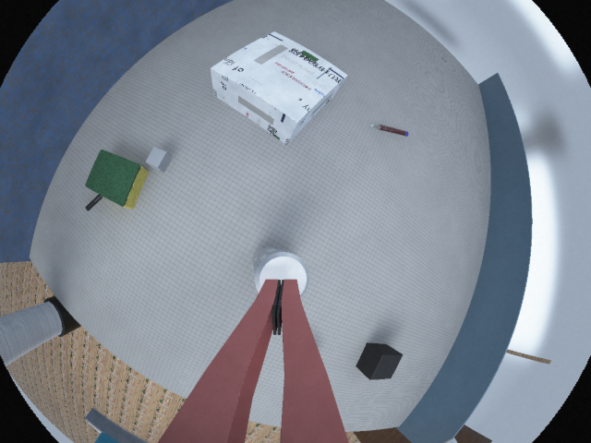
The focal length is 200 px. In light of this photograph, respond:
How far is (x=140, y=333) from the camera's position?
0.24 meters

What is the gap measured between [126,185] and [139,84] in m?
0.26

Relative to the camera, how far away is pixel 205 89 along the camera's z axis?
0.31 m

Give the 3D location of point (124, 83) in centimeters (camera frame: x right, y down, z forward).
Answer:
(-39.1, -31.5, 26.2)

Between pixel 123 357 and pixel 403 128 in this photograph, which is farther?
pixel 403 128

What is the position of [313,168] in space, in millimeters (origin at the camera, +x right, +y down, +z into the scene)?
(32, -93, 345)

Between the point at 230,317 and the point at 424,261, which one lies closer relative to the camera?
the point at 230,317

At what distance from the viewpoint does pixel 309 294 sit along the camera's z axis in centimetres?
32.3

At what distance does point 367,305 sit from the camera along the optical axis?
348 mm

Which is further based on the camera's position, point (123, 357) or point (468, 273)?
point (468, 273)

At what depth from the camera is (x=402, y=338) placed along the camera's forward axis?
364 millimetres

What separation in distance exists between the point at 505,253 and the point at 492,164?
424 millimetres

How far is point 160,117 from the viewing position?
0.932 feet

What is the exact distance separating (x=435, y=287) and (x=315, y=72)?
53.9cm

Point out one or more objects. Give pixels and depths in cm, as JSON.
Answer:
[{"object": "can", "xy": [279, 268], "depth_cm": 18.3}, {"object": "block", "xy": [159, 160], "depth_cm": 25.6}, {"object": "battery", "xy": [93, 202], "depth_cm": 23.2}, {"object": "box", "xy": [276, 84], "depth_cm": 26.2}, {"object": "sponge", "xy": [116, 179], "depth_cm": 22.6}, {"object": "marker", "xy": [391, 129], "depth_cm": 39.0}]

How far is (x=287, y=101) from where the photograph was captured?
10.35 inches

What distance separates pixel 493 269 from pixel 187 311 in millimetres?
831

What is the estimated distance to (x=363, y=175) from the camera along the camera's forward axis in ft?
1.21
